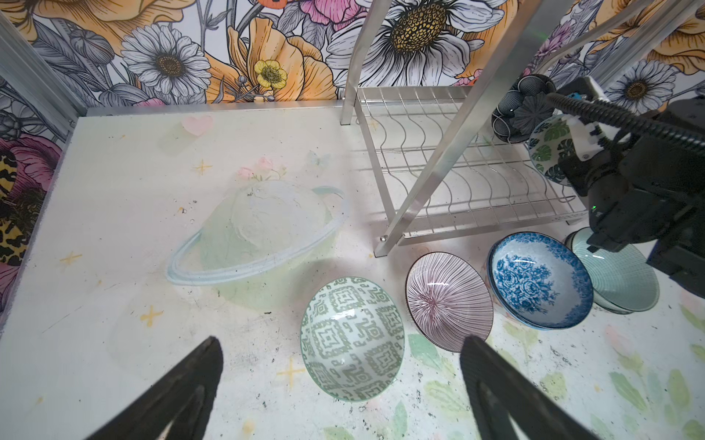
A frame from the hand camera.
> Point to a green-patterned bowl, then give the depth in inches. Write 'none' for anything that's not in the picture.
(353, 339), 12.5 in
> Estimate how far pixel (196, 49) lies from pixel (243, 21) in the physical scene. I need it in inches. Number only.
3.8
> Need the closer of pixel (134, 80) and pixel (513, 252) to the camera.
pixel (513, 252)
